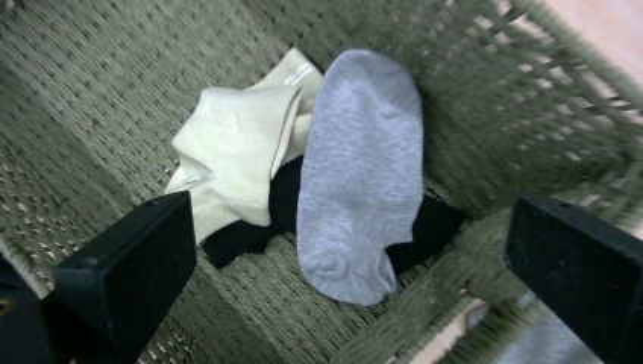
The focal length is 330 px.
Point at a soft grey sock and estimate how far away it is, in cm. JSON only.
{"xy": [360, 194], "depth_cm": 19.8}
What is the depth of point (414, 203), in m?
0.19
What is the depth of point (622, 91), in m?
0.12
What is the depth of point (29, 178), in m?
0.25
